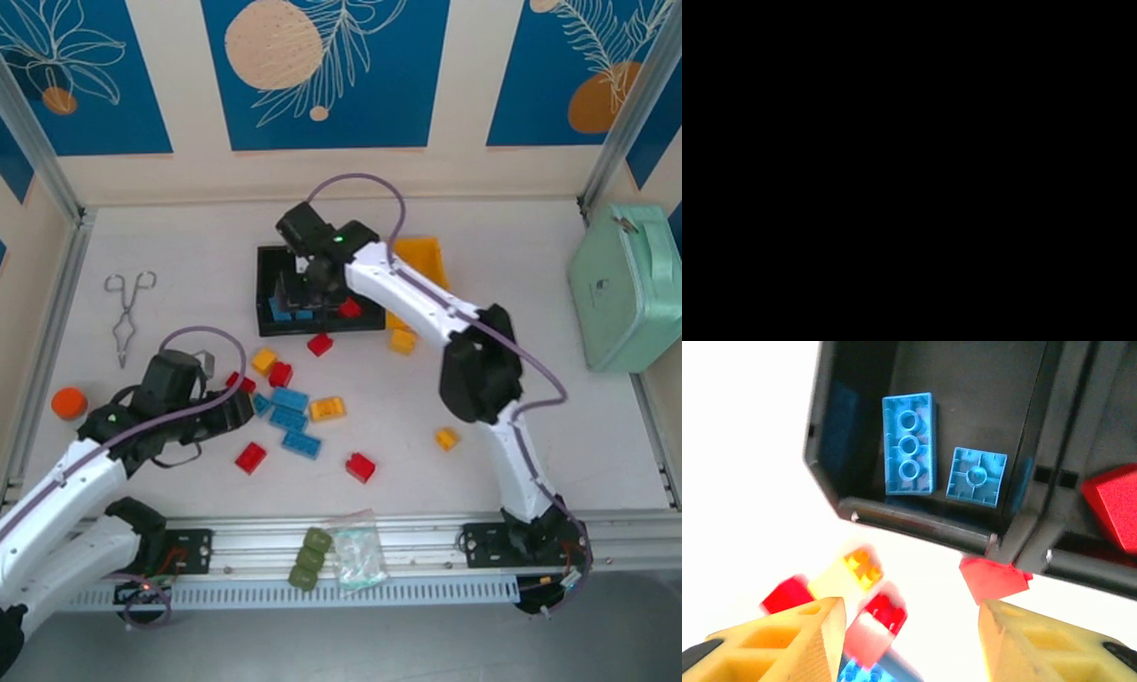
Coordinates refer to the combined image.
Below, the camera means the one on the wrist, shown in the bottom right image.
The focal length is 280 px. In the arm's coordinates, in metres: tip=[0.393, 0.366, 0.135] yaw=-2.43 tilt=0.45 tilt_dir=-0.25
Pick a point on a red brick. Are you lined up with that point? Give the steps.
Red brick: pixel (994, 579)
Where the gripper would land: (948, 551)
Offset right in the image ≈ 0.029 m
Offset up in the image ≈ -0.021 m
Image right, in the arm's axes = (cos(yaw), sin(yaw)) = (cos(-2.43), sin(-2.43)) = (-0.757, -0.653)
Image up, in the arm's axes = (-sin(yaw), cos(yaw)) = (0.653, -0.757)
Move = offset right × image right + offset up × image up = 0.029 × (-0.757, -0.653) + (-0.021) × (0.653, -0.757) = (-0.036, -0.003) m
Goal = tip + move = (0.393, 0.366) + (-0.036, -0.003) = (0.357, 0.363) m
Distance to move = √((-0.036)² + (-0.003)²) = 0.036 m
Lined up (within 0.02 m)? 0.036 ≥ 0.02, so no
